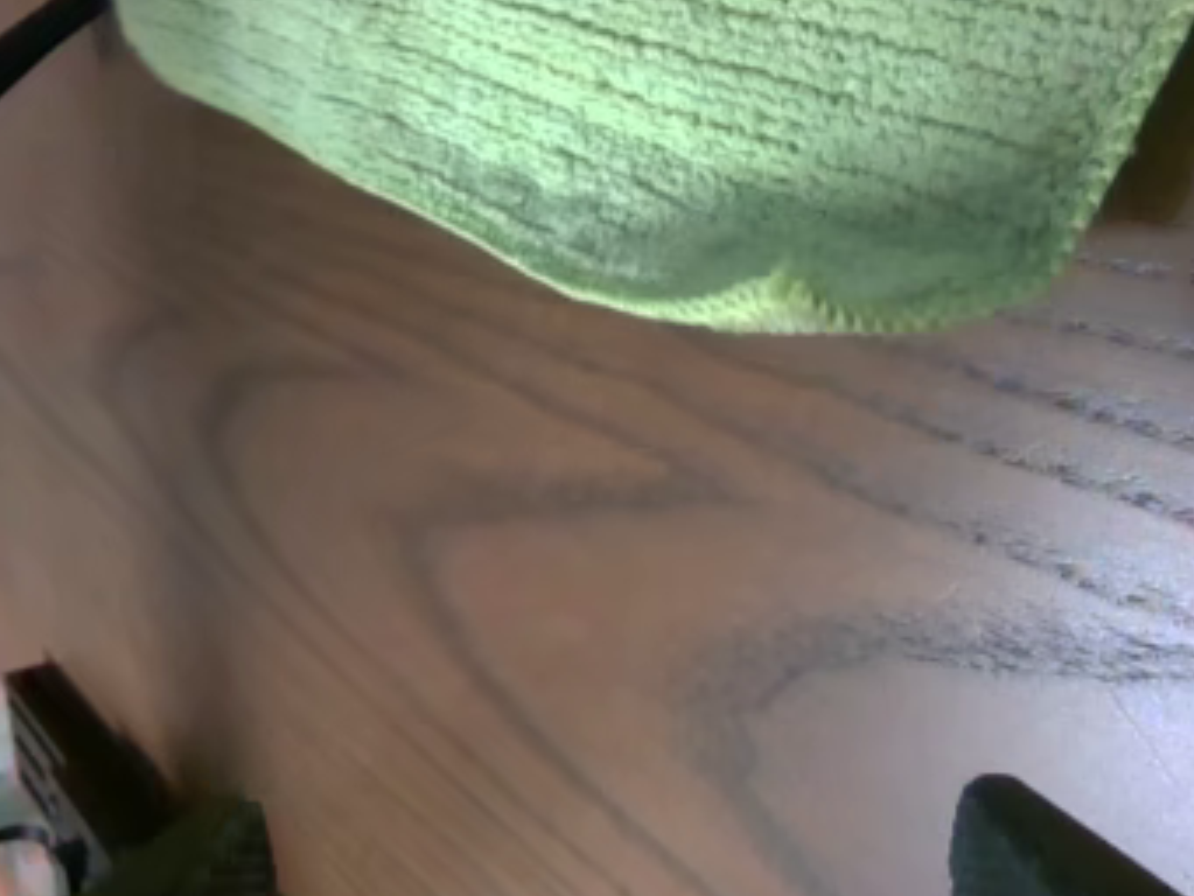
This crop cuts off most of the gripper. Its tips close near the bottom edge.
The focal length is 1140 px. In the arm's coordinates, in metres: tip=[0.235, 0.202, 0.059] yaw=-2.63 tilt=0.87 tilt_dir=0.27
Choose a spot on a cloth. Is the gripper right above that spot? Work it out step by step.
Cloth: at (747, 68)
Spot straight below the gripper: (1040, 642)
Error right in the image ~ -0.049 m
Error up in the image ~ 0.071 m
Image right, in the arm's axes = (cos(yaw), sin(yaw)) = (cos(-2.63), sin(-2.63)) = (-0.872, -0.490)
Image up, in the arm's axes = (-sin(yaw), cos(yaw)) = (0.490, -0.872)
Move = error right * image right + error up * image up = -0.049 * (-0.872, -0.490) + 0.071 * (0.490, -0.872) = (0.078, -0.038) m
Goal = tip + move = (0.235, 0.202) + (0.078, -0.038) = (0.313, 0.164) m
Length of the move = sqrt(0.078**2 + (-0.038)**2) = 0.087 m
Lined up (within 0.02 m)? 0.087 >= 0.02, so no
